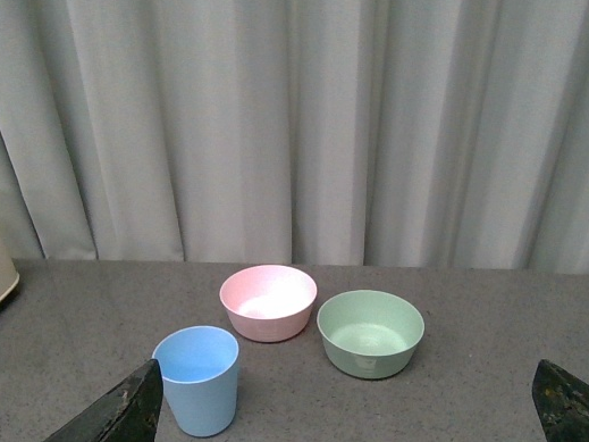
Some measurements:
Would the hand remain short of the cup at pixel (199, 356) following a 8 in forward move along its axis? yes
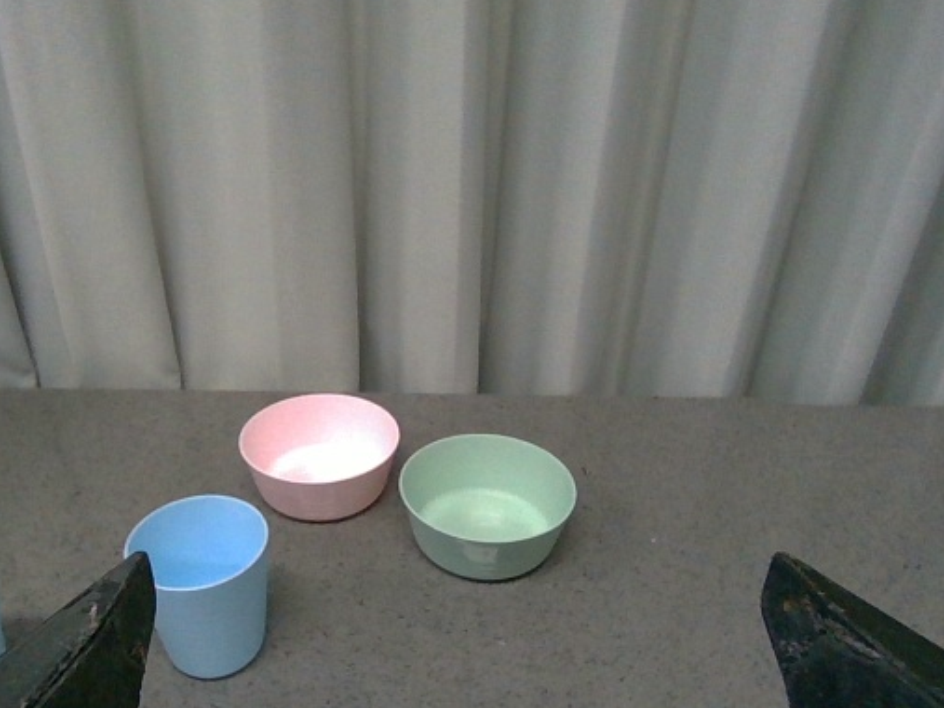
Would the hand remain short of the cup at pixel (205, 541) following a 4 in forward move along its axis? yes
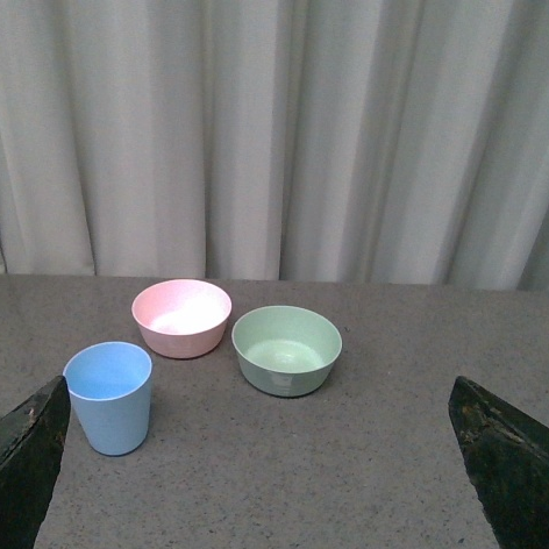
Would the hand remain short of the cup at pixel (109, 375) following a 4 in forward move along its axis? yes
